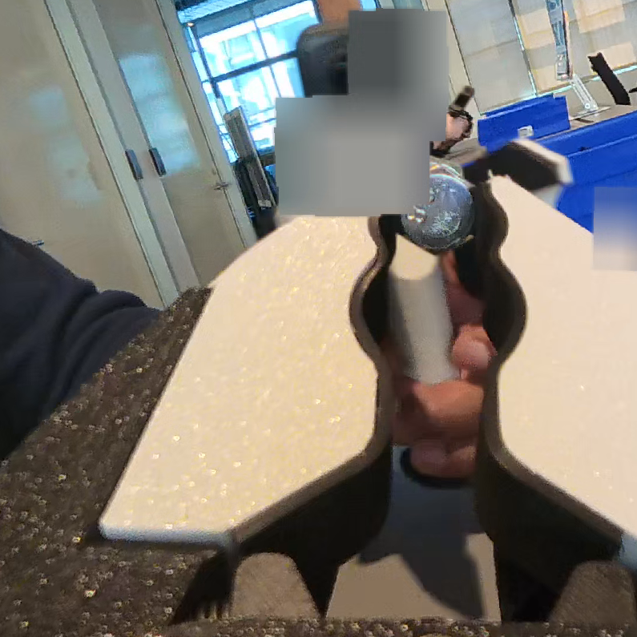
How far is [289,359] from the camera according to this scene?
8.7 centimetres

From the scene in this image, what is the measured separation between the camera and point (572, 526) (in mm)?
66

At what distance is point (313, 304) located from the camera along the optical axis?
94 mm

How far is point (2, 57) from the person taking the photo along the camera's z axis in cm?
287.1

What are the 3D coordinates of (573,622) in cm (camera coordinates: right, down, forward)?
(2.3, 2.7, 5.8)

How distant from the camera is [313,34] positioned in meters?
0.28

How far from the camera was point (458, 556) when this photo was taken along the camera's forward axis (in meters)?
0.26

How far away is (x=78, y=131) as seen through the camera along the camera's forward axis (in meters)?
3.23

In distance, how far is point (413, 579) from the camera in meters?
0.26

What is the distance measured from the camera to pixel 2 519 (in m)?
0.07

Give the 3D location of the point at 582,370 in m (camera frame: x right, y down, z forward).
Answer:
(0.035, 0.007, 0.080)

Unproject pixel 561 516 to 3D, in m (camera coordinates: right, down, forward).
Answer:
(0.026, 0.020, 0.067)
